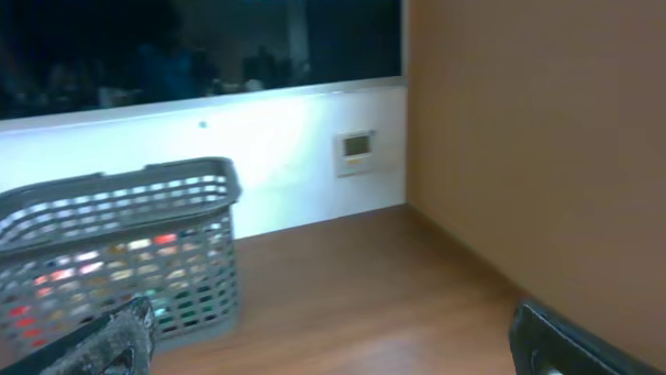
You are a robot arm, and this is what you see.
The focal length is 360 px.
<question>How far into the scene is point (359, 223), counting from the camera? (in centimeters) Tell me briefly.</question>
<answer>Roughly 105.0 centimeters from the viewpoint.</answer>
<question>Distance from camera: which is greater, point (84, 311) or point (246, 221)? Tell me briefly.</question>
<answer>Point (246, 221) is farther.</answer>
<question>I want to know how far point (323, 112) is from the camera. (in centimeters) Tell me briefly.</question>
<answer>Roughly 98.2 centimeters.</answer>
<question>Am I right that point (311, 147) is closer to the camera than point (339, 354), or not? Answer yes or no.</question>
<answer>No</answer>
